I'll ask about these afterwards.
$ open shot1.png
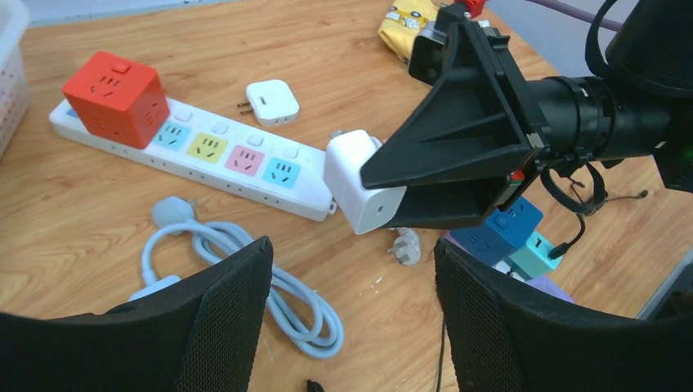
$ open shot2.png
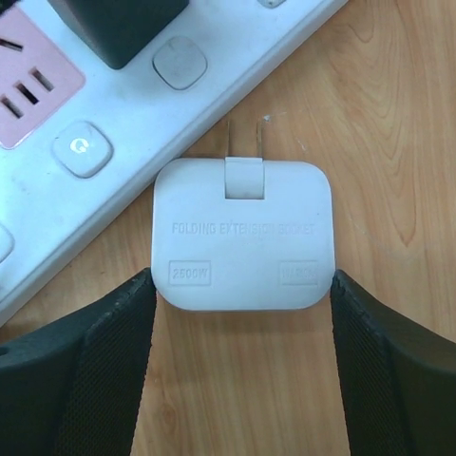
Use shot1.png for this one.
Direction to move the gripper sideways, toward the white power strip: left.
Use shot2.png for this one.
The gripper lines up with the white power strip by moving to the left.
